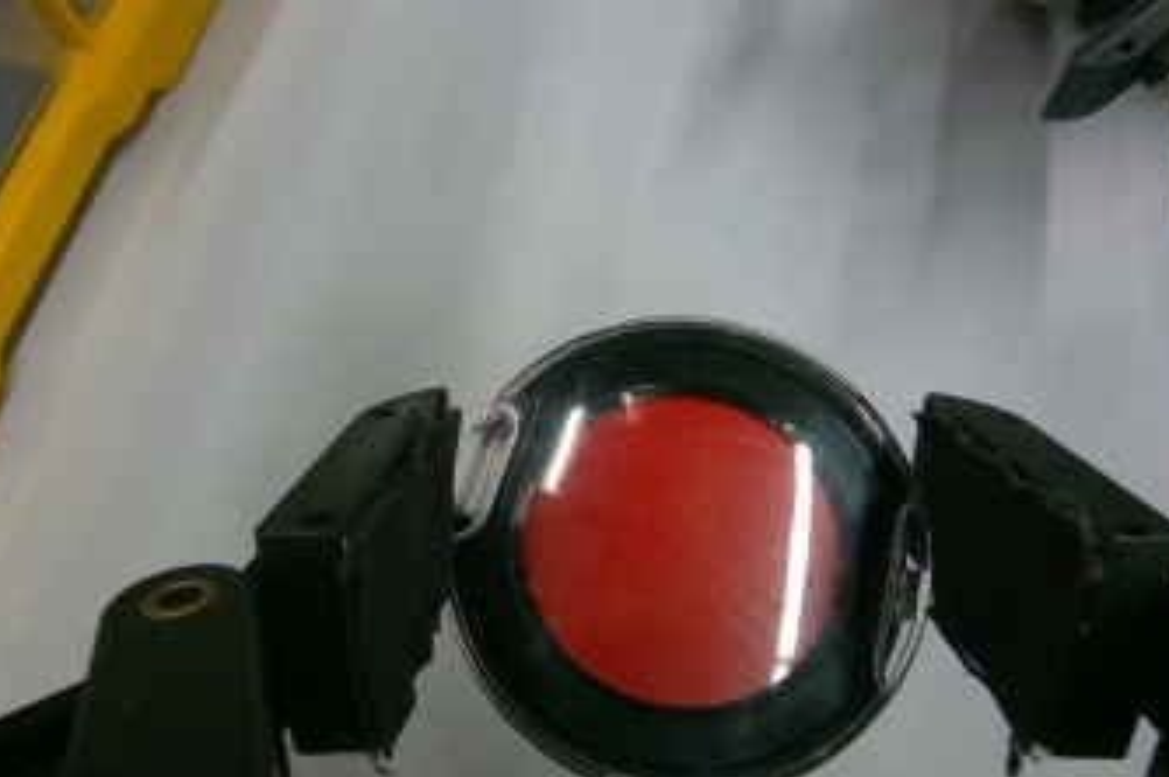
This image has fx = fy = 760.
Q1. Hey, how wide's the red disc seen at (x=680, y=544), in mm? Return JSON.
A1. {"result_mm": 34}

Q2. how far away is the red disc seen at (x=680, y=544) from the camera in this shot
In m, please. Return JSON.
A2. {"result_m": 0.084}

